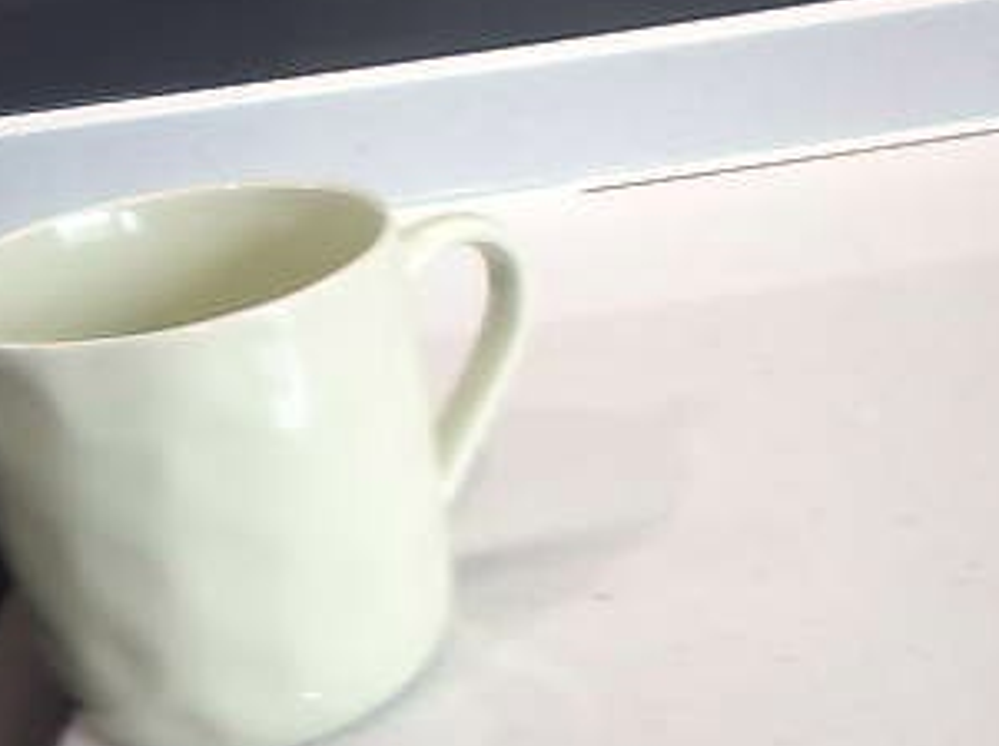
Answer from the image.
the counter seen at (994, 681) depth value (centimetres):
29
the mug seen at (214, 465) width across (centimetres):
11
